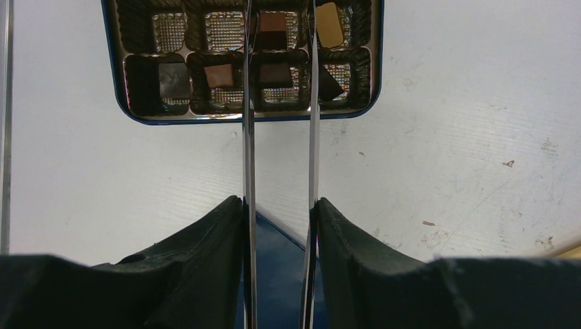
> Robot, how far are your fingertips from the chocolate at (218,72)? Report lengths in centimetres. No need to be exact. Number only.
12
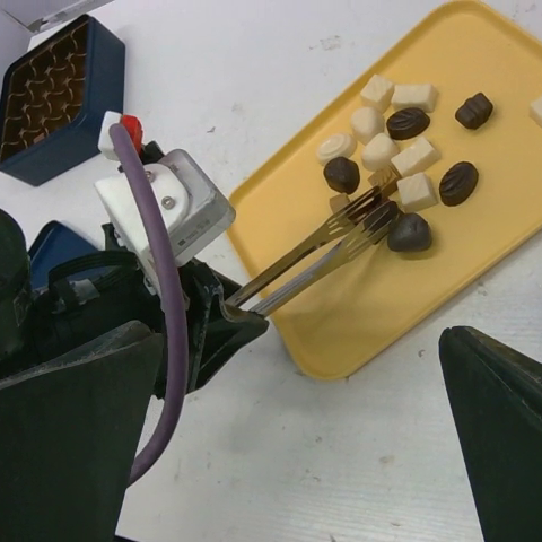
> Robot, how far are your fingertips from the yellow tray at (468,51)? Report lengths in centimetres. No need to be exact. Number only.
37
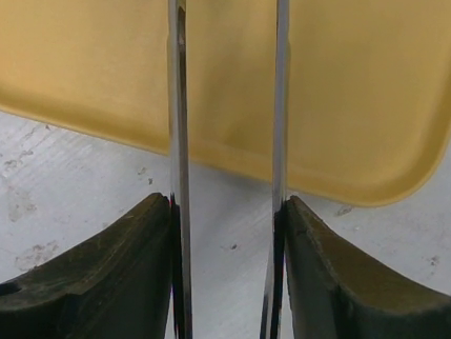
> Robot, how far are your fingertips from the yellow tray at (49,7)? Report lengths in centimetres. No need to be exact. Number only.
12
